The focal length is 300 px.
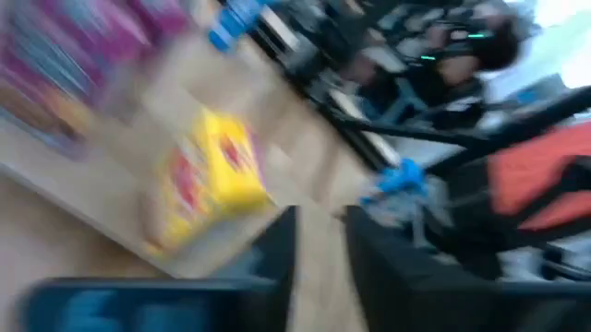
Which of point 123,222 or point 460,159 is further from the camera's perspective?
point 460,159

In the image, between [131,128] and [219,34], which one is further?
[219,34]

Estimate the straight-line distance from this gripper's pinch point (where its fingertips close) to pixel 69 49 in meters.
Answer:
0.198

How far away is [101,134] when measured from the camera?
0.941 feet

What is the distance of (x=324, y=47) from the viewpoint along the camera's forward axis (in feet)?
2.020

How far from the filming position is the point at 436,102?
74.71 inches

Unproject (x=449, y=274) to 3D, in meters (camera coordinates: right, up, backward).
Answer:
(0.031, -0.022, -0.061)

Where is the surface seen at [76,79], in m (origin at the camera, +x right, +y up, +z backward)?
(-0.149, 0.060, -0.199)

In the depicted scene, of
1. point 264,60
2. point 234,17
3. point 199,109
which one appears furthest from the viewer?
point 264,60

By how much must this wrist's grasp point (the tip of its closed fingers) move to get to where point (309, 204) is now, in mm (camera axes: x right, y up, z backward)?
(8, -33, -334)

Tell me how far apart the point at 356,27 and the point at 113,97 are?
500mm

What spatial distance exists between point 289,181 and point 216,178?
24.7cm

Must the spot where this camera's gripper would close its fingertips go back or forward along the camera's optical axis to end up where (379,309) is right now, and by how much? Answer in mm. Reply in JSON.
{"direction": "back", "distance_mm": 37}

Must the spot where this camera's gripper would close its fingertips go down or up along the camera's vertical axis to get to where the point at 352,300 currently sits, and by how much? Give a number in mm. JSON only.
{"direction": "down", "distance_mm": 191}

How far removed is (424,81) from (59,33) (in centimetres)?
195.2

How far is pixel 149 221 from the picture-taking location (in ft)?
0.917

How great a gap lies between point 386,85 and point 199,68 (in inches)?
66.83

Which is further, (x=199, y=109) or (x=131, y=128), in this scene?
(x=199, y=109)

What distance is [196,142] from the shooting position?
0.723 ft

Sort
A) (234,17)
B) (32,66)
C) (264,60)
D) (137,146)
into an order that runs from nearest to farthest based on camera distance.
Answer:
(32,66) → (137,146) → (234,17) → (264,60)

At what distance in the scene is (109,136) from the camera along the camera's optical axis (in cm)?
29.1

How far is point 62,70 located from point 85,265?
16.9 centimetres

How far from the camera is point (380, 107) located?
6.603 ft

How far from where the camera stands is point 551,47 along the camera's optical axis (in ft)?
11.367

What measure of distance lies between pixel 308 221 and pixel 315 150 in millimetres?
218

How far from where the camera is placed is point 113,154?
285 millimetres

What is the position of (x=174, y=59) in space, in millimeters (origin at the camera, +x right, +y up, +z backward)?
(-190, 170, -461)
